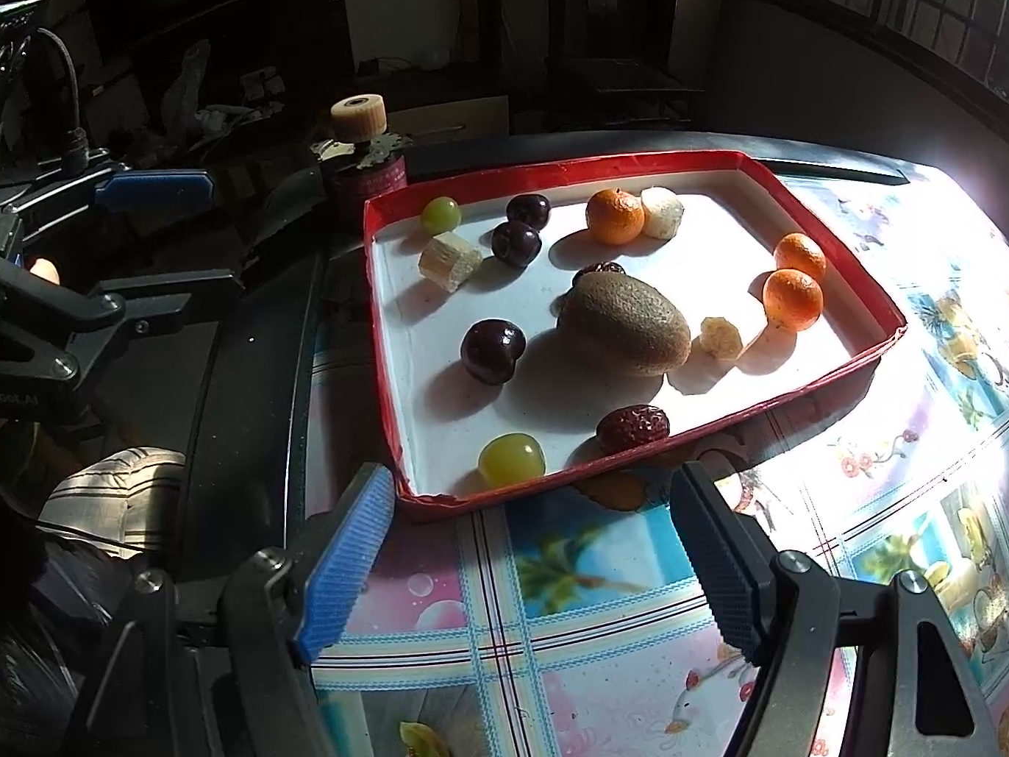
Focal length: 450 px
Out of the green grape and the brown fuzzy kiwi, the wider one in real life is the brown fuzzy kiwi.
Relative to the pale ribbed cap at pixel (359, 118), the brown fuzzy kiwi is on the right in the image.
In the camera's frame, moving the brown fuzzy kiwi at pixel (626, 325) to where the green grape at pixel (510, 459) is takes 4.8 centimetres left, 5.2 centimetres down and 2.0 centimetres back.
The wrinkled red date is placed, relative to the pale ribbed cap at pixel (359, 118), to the right in this shot.
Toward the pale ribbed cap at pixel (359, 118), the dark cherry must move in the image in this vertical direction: up.
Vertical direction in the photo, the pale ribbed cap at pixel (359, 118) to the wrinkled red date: down.
